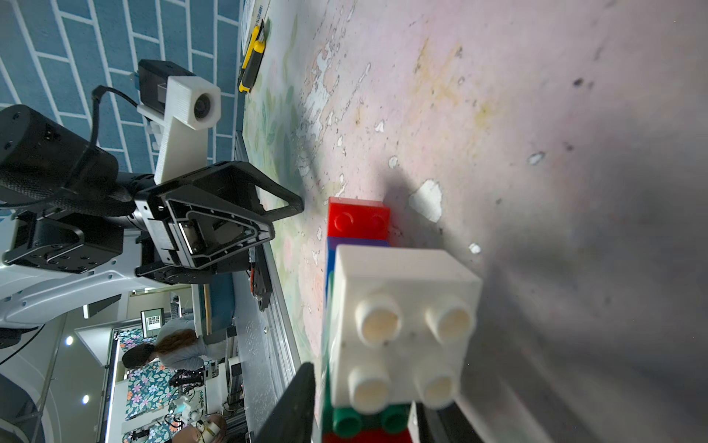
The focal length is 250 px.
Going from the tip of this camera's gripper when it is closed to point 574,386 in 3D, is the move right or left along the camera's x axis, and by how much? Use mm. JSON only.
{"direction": "right", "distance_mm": 65}

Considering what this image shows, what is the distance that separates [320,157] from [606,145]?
180 mm

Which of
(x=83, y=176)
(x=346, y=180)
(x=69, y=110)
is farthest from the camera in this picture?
(x=69, y=110)

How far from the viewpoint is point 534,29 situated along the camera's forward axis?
0.261 feet

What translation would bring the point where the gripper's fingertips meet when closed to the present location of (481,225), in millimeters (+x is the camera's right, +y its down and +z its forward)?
(48, -52, 1)

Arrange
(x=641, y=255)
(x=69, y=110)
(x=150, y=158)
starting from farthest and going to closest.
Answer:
(x=150, y=158)
(x=69, y=110)
(x=641, y=255)

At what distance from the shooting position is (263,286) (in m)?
0.380

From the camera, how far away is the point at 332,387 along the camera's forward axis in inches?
2.66

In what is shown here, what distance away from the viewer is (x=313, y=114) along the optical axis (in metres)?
0.221

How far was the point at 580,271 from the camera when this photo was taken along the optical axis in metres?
0.072

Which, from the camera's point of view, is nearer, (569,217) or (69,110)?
(569,217)

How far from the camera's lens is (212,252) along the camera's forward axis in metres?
0.208

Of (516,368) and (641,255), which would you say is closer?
(641,255)

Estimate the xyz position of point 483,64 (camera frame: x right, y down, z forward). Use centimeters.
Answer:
(4.8, -5.7, 9.4)

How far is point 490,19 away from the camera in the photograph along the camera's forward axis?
91 mm

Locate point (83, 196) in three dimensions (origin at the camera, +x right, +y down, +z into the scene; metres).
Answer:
(-0.230, -0.025, 0.208)

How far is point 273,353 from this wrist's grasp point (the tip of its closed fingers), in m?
0.327

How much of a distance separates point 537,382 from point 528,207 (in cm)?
5.4

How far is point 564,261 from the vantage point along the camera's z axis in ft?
0.248

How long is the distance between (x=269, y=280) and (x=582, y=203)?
1.222ft

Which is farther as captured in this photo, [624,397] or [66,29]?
[66,29]

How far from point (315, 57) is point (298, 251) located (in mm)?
171

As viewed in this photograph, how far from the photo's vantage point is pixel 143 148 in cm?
56.7

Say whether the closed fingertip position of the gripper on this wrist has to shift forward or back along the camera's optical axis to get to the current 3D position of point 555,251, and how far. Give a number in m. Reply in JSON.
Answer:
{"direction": "back", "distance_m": 0.018}

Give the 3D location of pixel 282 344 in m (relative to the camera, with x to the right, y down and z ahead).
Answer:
(-0.102, 0.147, 0.337)

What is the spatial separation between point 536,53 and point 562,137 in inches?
1.09

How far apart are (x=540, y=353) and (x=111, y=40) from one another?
2.289ft
